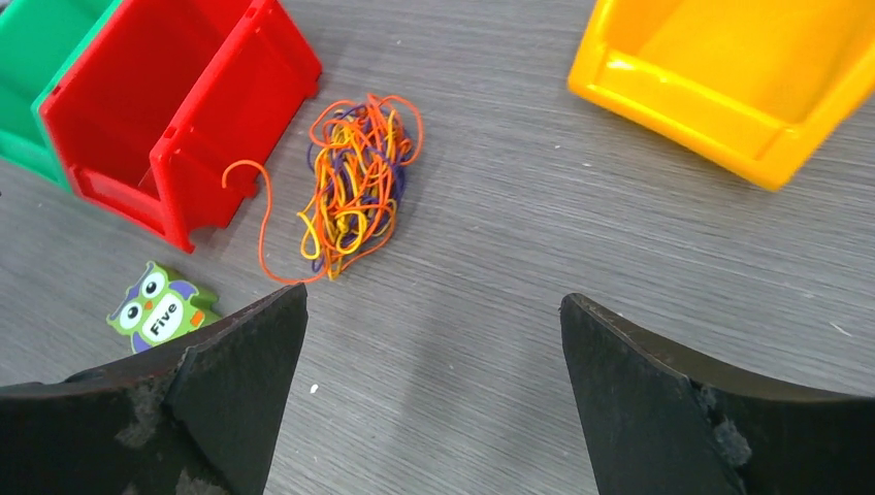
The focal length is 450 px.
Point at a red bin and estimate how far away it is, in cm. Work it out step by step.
Location: (123, 121)
Edges: (98, 35), (256, 160)
Apparent size = √((256 − 98)² + (160 − 35)²) = 201 px
Physical size ≈ 13.1 cm
Distance = focal length × physical size ÷ apparent size = 450 × 13.1 ÷ 201 = 29.3 cm
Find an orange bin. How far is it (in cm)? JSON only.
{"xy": [742, 76], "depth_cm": 25.5}
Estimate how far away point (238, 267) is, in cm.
30.0
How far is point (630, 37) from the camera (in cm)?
25.5
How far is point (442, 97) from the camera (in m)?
0.307
